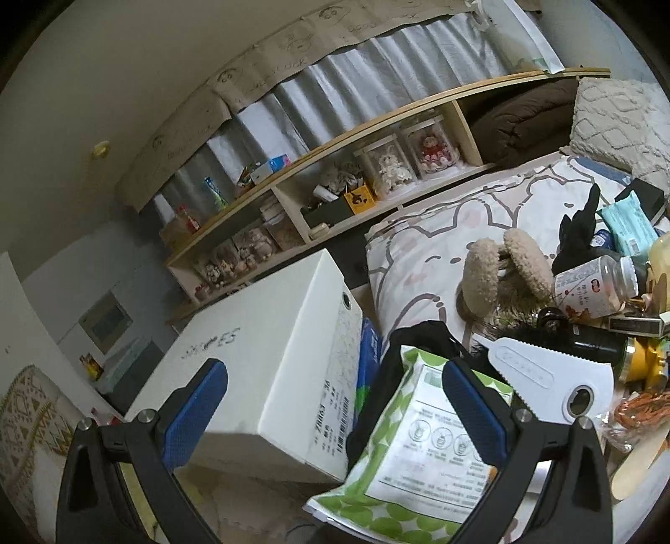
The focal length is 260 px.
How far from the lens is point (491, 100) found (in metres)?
0.65

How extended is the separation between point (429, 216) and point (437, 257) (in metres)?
0.17

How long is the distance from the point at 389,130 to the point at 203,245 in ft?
3.19

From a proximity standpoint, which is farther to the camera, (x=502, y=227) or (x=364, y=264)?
(x=364, y=264)

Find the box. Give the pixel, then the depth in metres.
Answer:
(268, 363), 0.189 metres

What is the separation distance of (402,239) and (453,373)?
0.52 metres

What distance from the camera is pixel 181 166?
1.08 m

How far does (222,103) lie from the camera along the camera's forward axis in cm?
88.0

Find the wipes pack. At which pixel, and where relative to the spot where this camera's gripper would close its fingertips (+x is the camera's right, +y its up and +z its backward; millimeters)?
(423, 442), offset (68, -80, -24)

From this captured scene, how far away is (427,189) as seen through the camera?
78.4 cm

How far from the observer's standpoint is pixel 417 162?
0.83 m

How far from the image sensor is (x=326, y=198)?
928 millimetres

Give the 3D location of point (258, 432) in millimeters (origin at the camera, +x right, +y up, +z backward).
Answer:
(-45, -88, -133)

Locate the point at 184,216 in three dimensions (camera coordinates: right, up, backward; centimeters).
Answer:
(-65.3, 30.7, -97.2)

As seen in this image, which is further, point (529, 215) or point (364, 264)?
point (364, 264)

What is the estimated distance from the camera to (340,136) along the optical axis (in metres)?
0.72

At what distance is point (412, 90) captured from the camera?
0.83 metres

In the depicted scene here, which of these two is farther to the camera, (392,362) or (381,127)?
(381,127)

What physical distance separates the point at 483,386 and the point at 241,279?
43.29 inches
